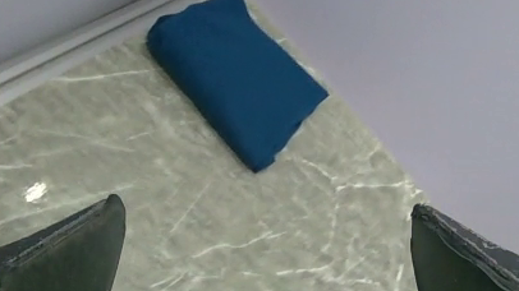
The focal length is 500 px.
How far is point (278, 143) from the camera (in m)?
0.617
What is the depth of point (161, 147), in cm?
53.9
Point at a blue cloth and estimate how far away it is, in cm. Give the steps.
Position in the image: (243, 82)
Endpoints: (185, 10), (292, 136)
Span in the image = sqrt((292 - 185)**2 + (136 - 10)**2) = 165 px
Actual span ~ 20.0 cm
Distance = focal length * actual span / span in the image = 500 * 20.0 / 165 = 60.6 cm
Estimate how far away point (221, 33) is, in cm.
62.3
